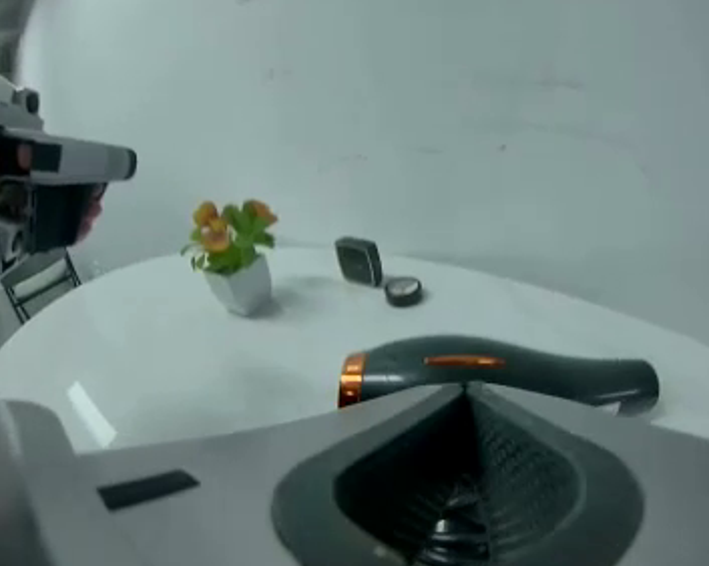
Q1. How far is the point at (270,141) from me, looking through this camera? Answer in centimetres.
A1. 52.5 centimetres.

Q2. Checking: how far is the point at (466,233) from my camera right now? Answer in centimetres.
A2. 42.2 centimetres.

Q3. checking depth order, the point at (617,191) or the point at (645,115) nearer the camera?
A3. The point at (645,115).

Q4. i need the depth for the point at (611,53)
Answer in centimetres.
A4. 19.8 centimetres.

